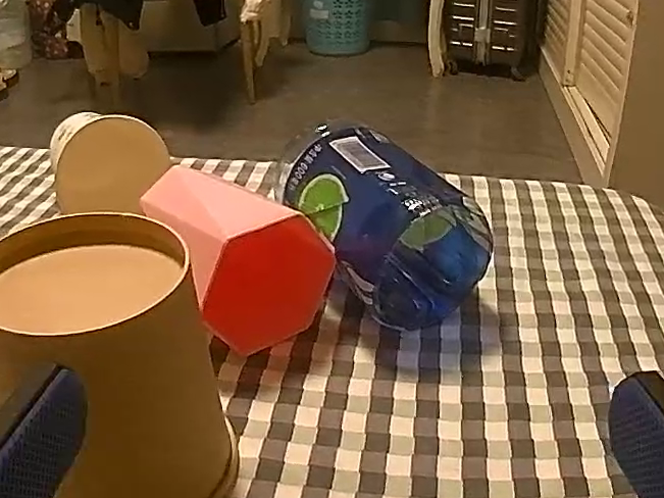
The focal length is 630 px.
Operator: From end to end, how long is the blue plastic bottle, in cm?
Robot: 11.2
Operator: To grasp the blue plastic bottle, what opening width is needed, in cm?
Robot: 5.8
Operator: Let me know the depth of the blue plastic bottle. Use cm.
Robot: 25.6
